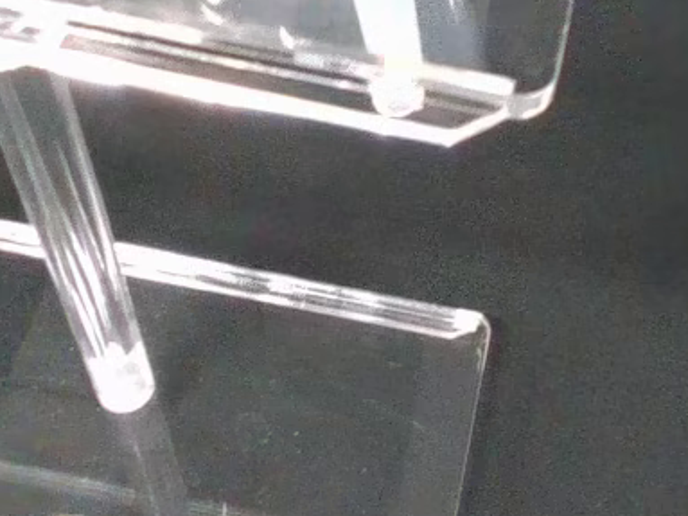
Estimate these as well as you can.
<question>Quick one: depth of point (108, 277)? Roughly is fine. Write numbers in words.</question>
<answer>Twenty-seven centimetres</answer>
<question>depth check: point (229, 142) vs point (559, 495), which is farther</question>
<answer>Point (229, 142)</answer>
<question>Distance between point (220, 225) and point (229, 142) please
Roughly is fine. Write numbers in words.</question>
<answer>Four centimetres</answer>
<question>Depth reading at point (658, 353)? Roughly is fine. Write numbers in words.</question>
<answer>Thirty-three centimetres</answer>
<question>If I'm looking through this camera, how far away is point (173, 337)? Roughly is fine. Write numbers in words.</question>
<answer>Thirty-three centimetres</answer>
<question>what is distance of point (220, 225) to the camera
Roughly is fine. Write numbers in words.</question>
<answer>Thirty-six centimetres</answer>
